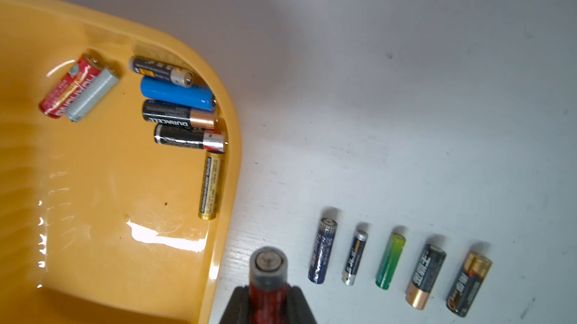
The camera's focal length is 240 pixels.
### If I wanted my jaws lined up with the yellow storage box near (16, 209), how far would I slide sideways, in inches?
Left: 7.0 inches.

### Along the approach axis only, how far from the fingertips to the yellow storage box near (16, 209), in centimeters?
7.5 centimeters.

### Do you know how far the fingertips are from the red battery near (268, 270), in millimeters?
21 millimeters.

